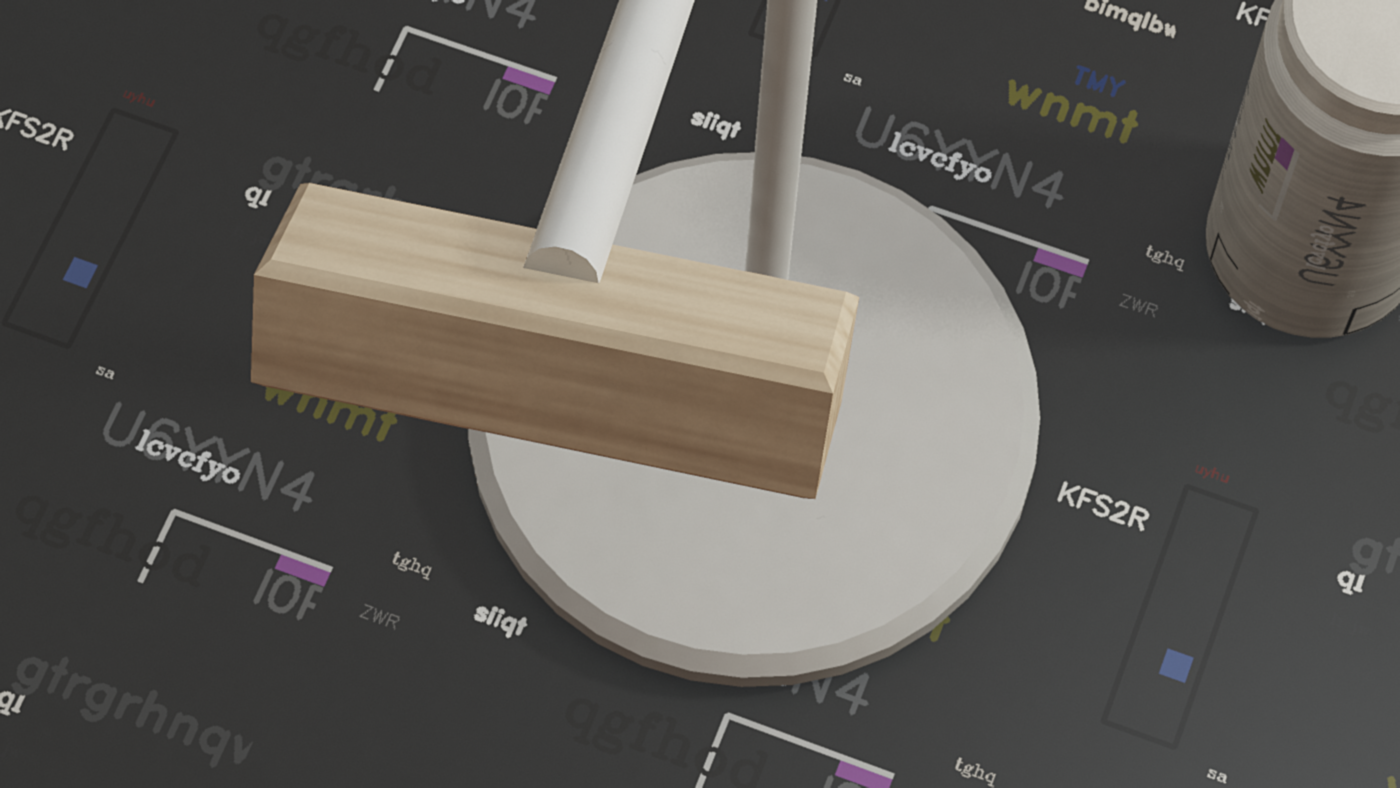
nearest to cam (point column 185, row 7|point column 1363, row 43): Point column 1363, row 43.
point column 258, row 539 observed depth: 39.2 inches.
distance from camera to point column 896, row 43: 41.7 inches.
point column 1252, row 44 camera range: 41.7 inches.
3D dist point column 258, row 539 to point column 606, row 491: 4.0 inches.
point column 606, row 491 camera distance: 38.6 inches.
